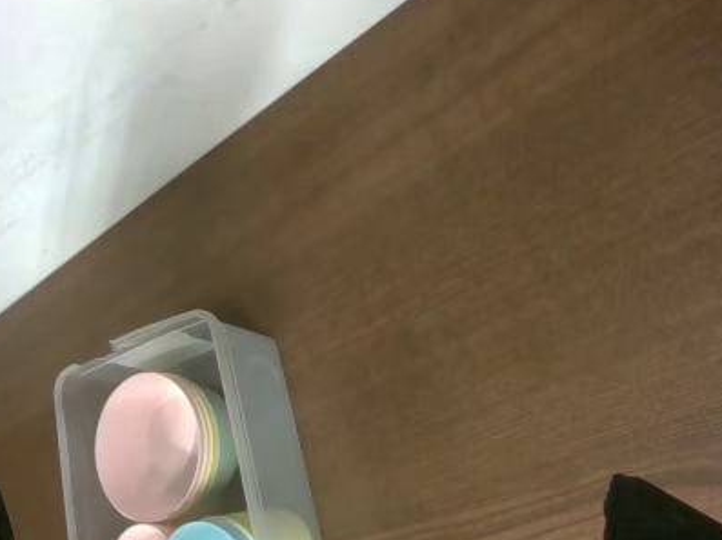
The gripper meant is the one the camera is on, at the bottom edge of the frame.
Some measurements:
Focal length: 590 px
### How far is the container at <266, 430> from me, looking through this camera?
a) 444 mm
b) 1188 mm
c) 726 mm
a)

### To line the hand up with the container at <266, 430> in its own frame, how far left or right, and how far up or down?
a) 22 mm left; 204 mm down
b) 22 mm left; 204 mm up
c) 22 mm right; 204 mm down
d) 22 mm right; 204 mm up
a)

